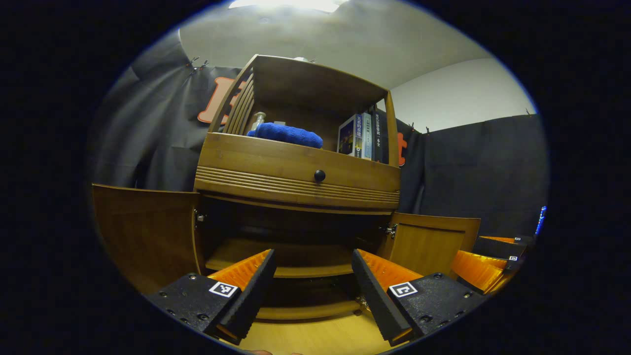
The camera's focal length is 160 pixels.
### Report the depth value at pixel 367,156. Report lengths in mm.
~505mm

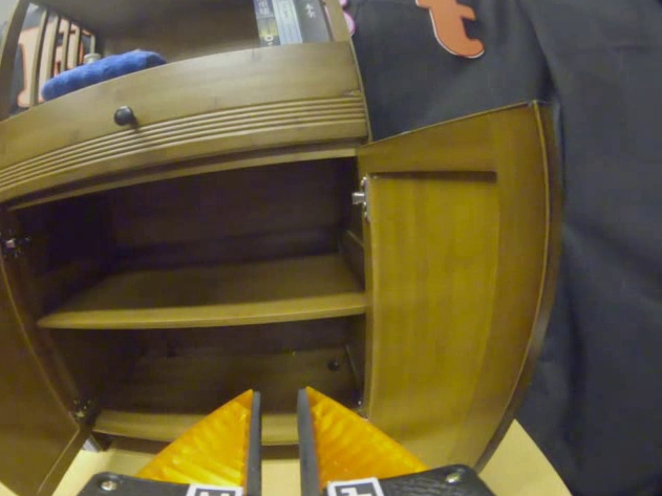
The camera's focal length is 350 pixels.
### Report the depth value at pixel 201,481. Report lengths in mm.
~69mm

